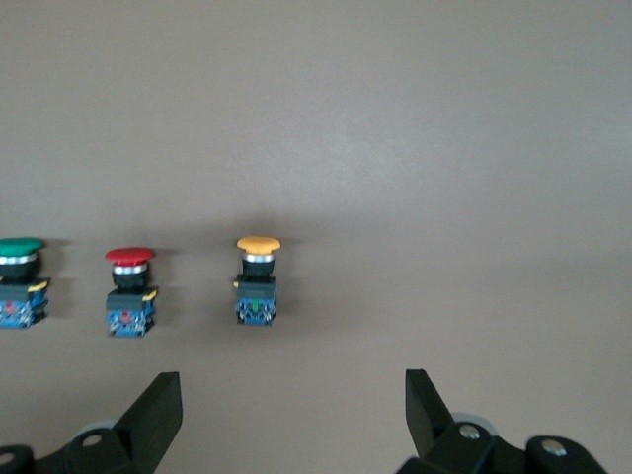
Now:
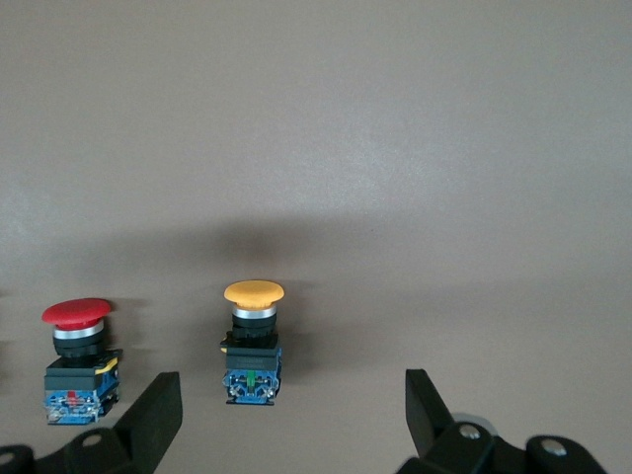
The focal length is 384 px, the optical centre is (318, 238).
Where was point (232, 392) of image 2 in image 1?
[241, 316]
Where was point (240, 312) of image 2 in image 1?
[248, 257]
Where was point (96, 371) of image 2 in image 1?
[143, 298]
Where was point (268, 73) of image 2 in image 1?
[272, 83]
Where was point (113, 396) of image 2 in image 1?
[151, 320]
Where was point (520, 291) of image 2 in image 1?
[454, 250]
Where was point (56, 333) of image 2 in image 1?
[115, 269]
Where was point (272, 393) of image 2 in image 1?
[270, 317]
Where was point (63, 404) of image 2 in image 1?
[119, 321]
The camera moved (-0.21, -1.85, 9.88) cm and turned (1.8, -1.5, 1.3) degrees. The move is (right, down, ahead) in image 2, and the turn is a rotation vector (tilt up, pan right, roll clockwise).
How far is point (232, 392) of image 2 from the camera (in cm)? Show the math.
In image 1: (241, 316)
Lens distortion: small
Without the rotation = (241, 316) rotated by (-1.8, 1.5, -1.3) degrees = (253, 330)
Parallax in y = 330 - 392 = -62 px
Pixels from centre = 330 - 238 = 92 px
Depth = (focal length * move down - pixels from centre * move ahead) / parallax = (384 * (-1.85) - 92 * 9.88) / (-62) = (-710.4 - 908.96) / (-62) = -1619.36 / (-62) = 26.1 cm
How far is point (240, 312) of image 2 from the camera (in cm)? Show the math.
In image 1: (248, 257)
Lens distortion: small
Without the rotation = (248, 257) rotated by (-1.8, 1.5, -1.3) degrees = (259, 270)
Parallax in y = 270 - 312 = -42 px
Pixels from centre = 270 - 238 = 32 px
Depth = (focal length * move down - pixels from centre * move ahead) / parallax = (384 * (-1.85) - 32 * 9.88) / (-42) = (-710.4 - 316.16) / (-42) = -1026.56 / (-42) = 24.4 cm
